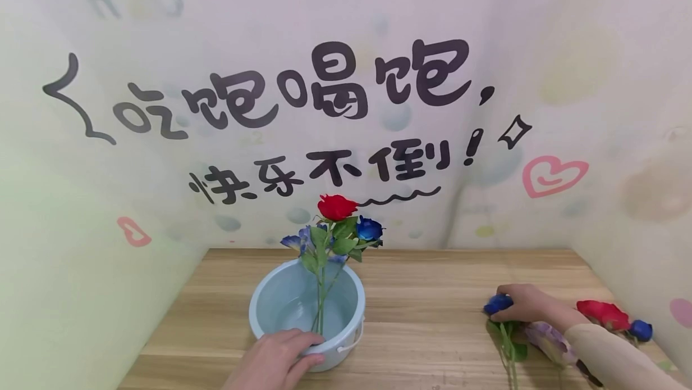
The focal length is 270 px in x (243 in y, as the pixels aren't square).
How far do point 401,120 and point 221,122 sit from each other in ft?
1.050

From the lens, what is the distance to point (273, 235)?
719mm

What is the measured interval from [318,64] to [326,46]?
31 mm

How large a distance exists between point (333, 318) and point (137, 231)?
17.51 inches

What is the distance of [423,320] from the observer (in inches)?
22.21

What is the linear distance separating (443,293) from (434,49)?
0.542 m

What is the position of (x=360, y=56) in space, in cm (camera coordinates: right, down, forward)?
(2.3, -23.5, 41.5)

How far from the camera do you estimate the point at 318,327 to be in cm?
49.7

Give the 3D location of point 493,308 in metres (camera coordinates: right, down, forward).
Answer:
(0.305, 0.259, 0.549)

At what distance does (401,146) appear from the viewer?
50.8 cm

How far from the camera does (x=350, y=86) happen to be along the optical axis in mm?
449

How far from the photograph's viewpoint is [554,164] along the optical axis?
1.828 ft

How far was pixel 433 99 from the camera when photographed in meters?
0.449

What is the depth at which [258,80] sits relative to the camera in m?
0.448

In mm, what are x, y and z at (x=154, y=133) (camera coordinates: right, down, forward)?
(-361, -127, 508)

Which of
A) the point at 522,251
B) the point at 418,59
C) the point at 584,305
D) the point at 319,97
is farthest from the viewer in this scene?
the point at 522,251

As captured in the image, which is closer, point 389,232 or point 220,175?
point 220,175

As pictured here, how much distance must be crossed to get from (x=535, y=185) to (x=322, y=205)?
476 mm

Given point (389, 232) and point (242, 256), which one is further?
point (242, 256)

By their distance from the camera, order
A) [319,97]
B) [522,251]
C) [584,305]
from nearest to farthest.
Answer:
[319,97] → [584,305] → [522,251]

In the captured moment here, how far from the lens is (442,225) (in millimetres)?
671

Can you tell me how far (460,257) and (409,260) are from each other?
0.442 feet
